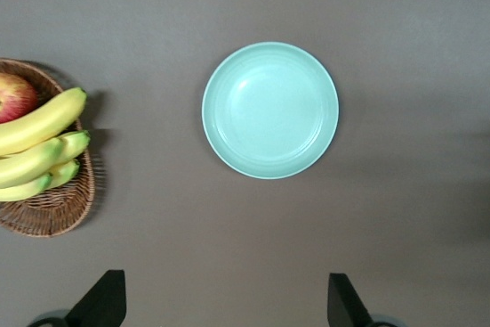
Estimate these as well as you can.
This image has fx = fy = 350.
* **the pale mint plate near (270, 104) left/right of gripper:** right
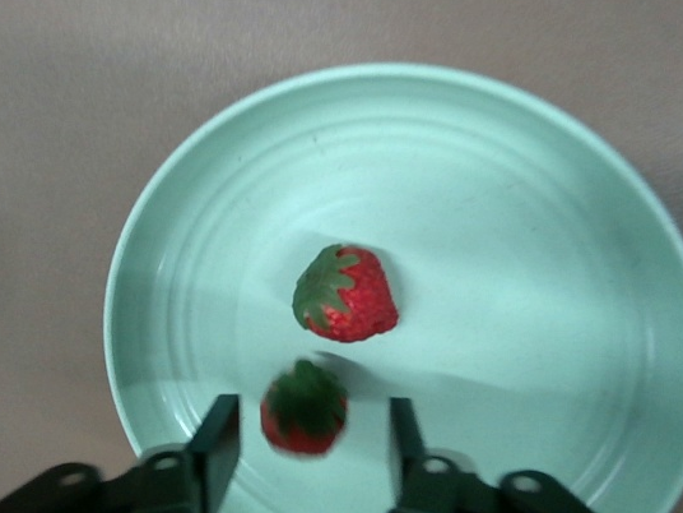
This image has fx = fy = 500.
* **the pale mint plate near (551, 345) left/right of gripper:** right
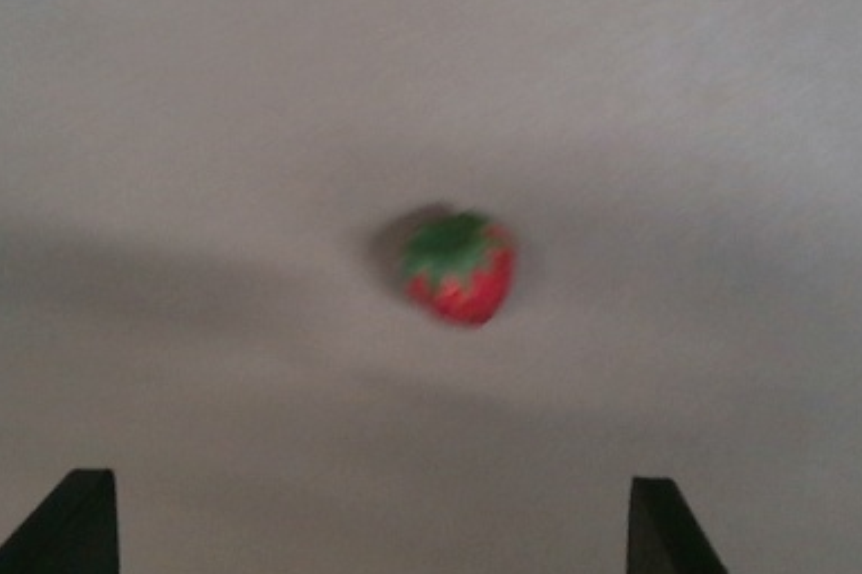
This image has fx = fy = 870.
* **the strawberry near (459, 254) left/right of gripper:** right
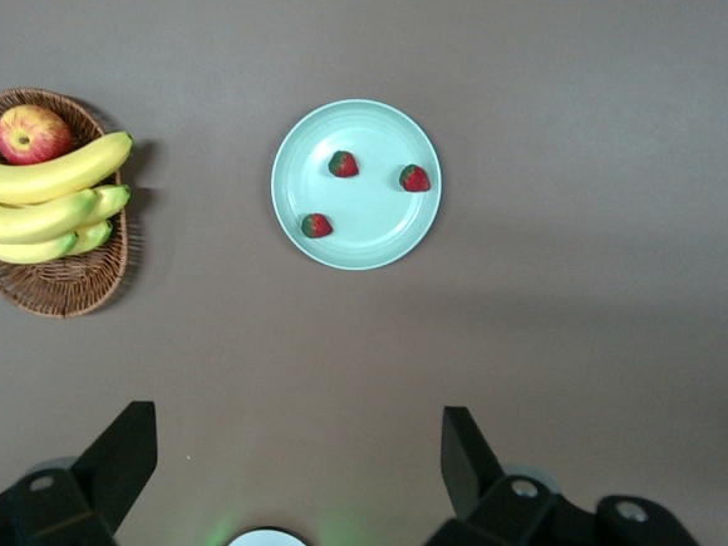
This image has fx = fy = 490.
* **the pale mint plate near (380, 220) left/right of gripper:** right
